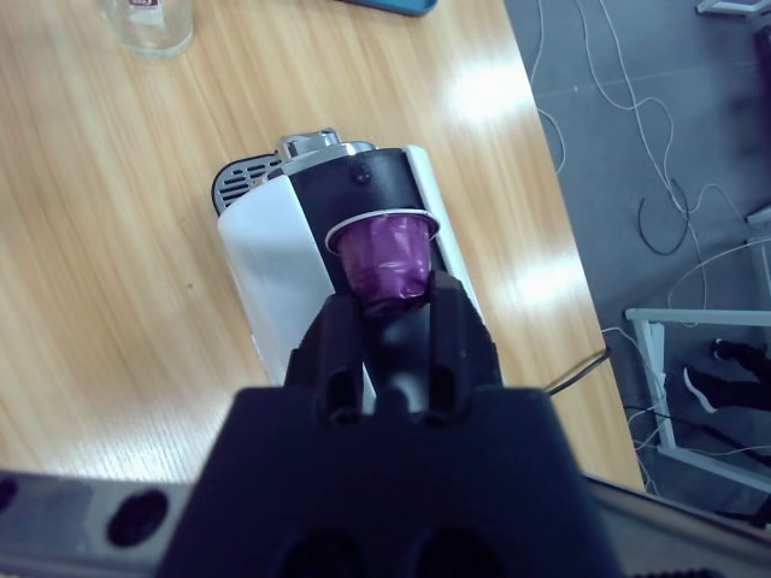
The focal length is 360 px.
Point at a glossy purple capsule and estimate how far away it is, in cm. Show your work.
Position in the image: (383, 261)
Endpoints: (377, 213), (409, 304)
Span in the image = √((409 - 377)² + (304 - 213)²) = 96 px
True span ≈ 3.2 cm
Depth = focal length · true span / span in the image = 360 · 3.2 / 96 = 12.0 cm
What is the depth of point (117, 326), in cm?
28.0
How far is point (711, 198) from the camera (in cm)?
191.3
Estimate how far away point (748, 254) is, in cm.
207.6
